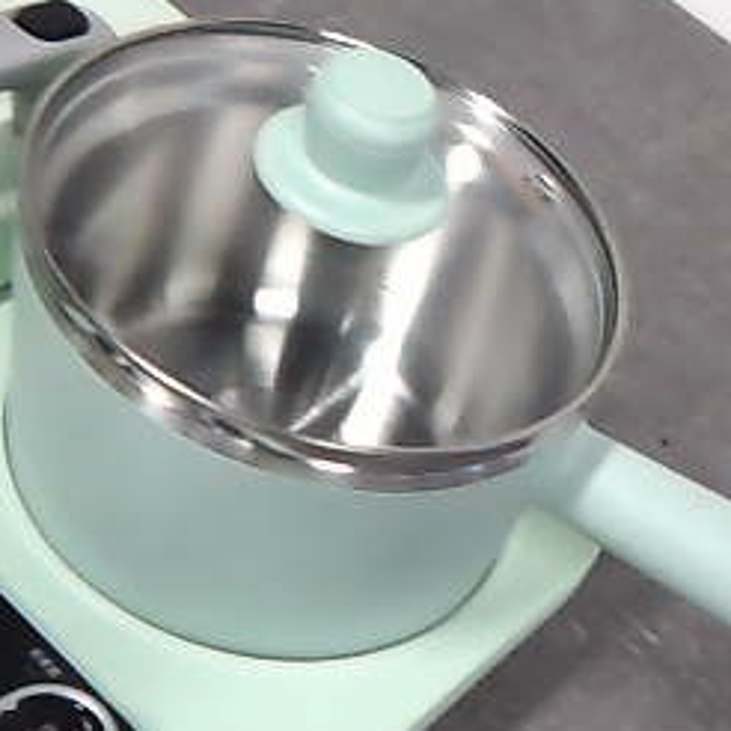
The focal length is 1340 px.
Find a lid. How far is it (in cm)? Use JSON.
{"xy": [438, 310], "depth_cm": 38.3}
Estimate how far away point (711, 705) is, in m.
0.470
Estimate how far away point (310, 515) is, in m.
0.315
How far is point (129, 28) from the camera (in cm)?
45.8
